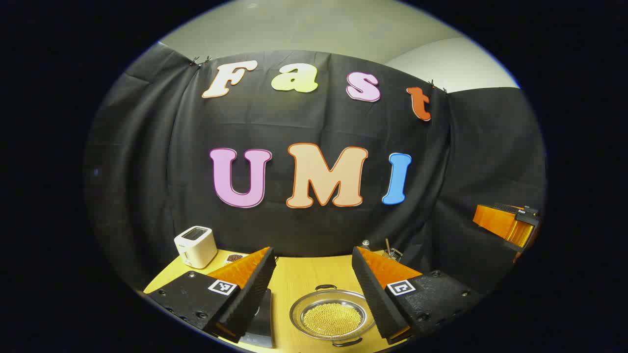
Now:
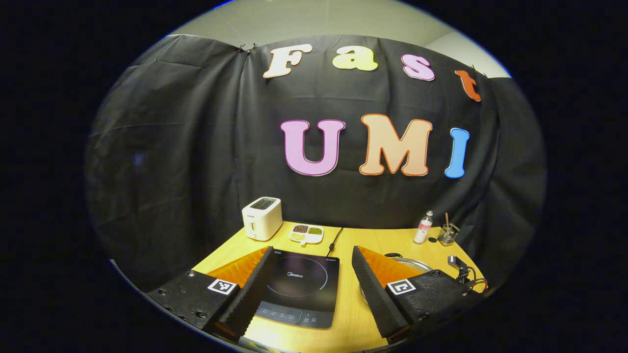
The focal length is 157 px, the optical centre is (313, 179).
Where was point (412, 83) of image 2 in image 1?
[353, 105]
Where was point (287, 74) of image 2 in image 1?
[224, 95]
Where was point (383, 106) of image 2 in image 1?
[315, 133]
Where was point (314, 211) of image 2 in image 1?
[246, 241]
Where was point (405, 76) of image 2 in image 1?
[346, 97]
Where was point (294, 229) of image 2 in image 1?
[228, 259]
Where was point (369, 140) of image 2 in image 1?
[296, 172]
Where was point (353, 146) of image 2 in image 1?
[281, 177]
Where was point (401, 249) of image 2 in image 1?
[338, 277]
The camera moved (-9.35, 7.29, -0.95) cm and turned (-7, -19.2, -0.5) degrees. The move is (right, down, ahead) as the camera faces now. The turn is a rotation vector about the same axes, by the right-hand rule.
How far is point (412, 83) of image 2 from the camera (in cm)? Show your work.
Same point in image 1: (353, 105)
Lens distortion: too large to triangulate
Depth by eye ≈ 49.6 cm
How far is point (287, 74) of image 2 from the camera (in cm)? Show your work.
Same point in image 1: (224, 95)
Lens distortion: too large to triangulate
Depth by eye ≈ 63.5 cm
